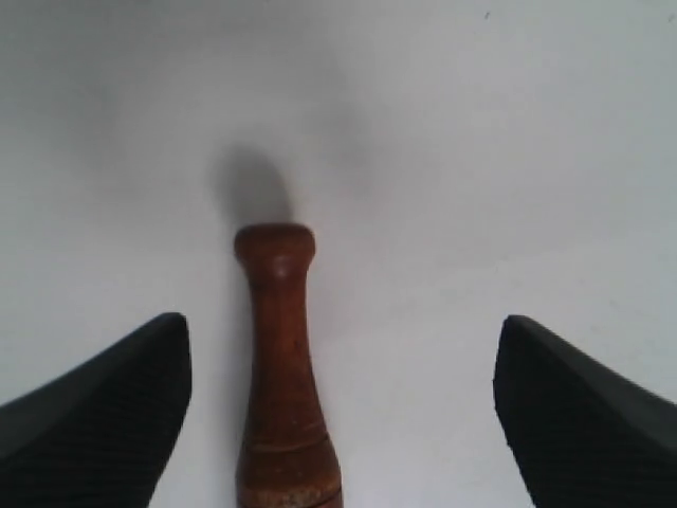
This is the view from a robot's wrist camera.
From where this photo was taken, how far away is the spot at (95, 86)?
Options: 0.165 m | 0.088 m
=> 0.165 m
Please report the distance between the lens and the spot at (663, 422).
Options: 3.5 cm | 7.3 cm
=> 7.3 cm
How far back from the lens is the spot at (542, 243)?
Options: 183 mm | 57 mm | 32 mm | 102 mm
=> 183 mm
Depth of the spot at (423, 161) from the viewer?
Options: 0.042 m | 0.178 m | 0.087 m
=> 0.178 m
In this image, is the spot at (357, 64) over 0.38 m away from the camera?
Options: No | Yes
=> No
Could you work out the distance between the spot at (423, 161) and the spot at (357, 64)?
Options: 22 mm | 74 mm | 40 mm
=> 40 mm
